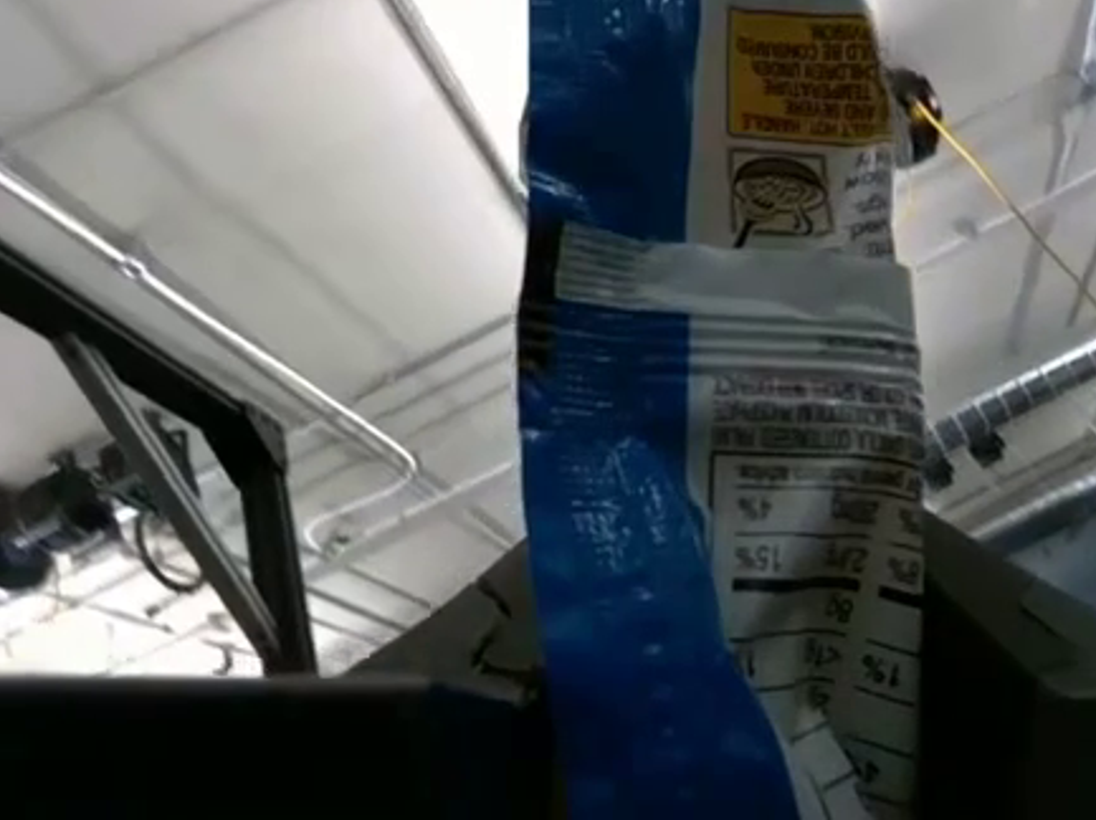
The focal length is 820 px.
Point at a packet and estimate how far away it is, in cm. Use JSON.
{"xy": [725, 418], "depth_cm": 7.1}
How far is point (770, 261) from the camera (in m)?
0.08
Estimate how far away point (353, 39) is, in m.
1.88
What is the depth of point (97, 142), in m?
1.84
